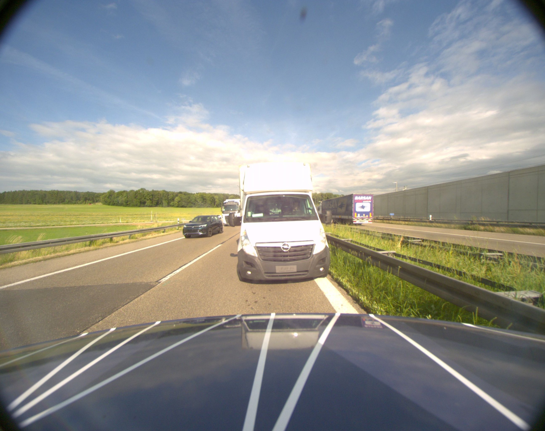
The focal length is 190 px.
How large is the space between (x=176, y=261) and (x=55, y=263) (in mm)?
5112

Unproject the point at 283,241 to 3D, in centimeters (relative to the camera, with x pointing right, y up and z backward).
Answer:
(20, -46, -378)

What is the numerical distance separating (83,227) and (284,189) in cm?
5791

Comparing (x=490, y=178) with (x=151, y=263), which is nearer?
(x=151, y=263)

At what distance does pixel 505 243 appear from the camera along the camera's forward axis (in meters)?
10.2

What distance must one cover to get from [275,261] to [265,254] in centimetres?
24

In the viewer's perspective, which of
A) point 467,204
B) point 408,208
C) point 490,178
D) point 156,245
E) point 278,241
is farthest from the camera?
point 408,208

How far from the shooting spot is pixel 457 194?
25.3 m

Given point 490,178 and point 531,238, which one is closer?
point 531,238

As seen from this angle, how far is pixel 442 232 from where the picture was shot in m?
16.6

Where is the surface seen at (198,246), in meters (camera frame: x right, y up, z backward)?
(-4.18, -1.60, -10.65)

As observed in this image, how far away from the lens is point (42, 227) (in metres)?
40.7

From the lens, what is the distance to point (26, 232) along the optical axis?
3577cm

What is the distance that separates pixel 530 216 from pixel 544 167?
178 inches

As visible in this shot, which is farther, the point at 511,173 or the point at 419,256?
the point at 511,173

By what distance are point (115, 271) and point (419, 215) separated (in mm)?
39025

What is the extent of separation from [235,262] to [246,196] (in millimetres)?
1783

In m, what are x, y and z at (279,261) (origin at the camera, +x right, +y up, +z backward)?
(0.11, -0.84, -3.66)

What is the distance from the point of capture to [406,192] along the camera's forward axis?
34815 millimetres

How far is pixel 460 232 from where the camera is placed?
16.1 m

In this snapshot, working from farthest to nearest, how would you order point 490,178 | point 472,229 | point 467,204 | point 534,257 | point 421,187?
1. point 421,187
2. point 467,204
3. point 490,178
4. point 472,229
5. point 534,257

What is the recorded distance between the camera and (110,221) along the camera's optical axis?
59779 mm

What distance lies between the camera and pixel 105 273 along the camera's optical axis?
19.9 feet
